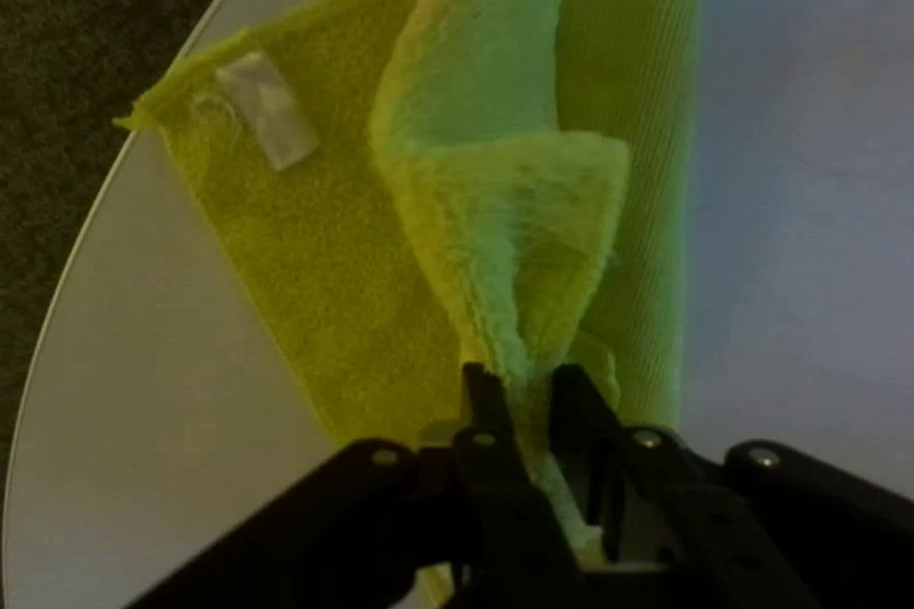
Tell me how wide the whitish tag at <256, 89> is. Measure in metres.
0.019 metres
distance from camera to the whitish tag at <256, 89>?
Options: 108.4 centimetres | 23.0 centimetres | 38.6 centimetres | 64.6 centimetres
23.0 centimetres
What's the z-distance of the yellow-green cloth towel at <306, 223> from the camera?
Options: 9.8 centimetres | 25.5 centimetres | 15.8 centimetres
25.5 centimetres
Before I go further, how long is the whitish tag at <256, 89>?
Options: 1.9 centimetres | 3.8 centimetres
3.8 centimetres
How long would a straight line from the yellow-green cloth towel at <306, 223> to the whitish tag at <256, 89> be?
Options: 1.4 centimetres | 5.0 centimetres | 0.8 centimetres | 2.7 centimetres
5.0 centimetres
